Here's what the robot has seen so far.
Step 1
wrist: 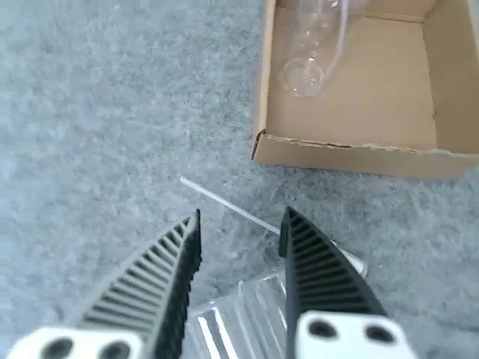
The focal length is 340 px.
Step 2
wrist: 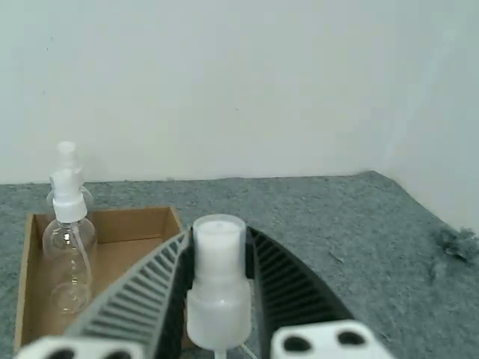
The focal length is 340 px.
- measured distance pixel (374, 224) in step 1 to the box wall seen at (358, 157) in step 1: 6cm
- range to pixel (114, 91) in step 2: 47cm
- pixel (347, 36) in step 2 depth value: 58cm
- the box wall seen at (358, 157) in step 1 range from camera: 23cm
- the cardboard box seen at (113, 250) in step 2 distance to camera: 41cm
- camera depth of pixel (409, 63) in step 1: 32cm
